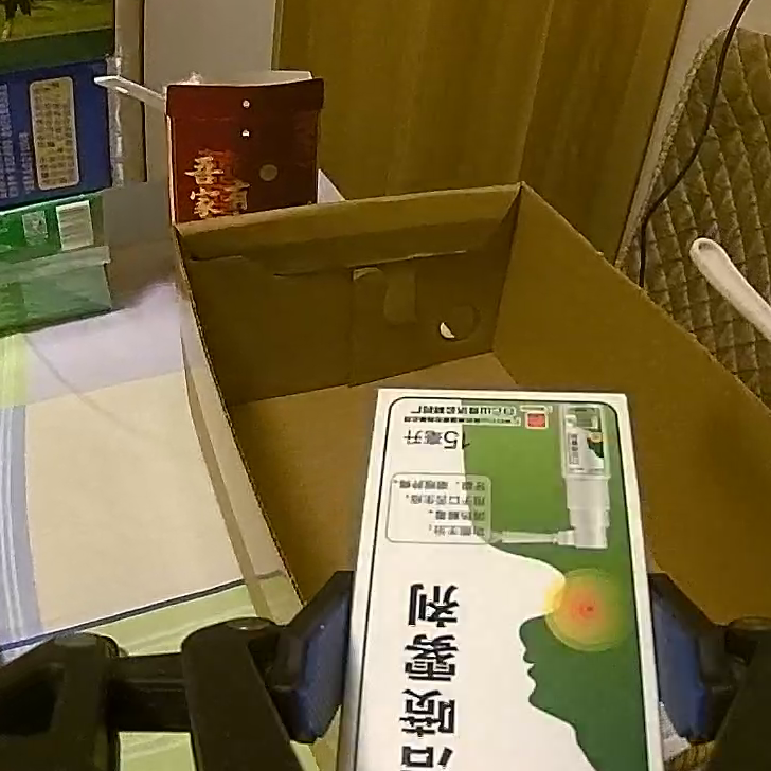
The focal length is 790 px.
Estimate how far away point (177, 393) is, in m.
0.47
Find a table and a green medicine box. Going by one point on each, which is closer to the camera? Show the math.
Table: at (94, 465), depth ~ 41.3 cm
Green medicine box: at (504, 591), depth ~ 13.7 cm
Depths: 13.7 < 41.3
Answer: green medicine box
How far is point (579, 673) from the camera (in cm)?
12.7
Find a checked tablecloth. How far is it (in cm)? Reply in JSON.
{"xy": [22, 453], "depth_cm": 40.6}
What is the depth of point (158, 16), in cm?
113.5
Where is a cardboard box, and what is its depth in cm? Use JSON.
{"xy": [625, 316], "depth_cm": 40.8}
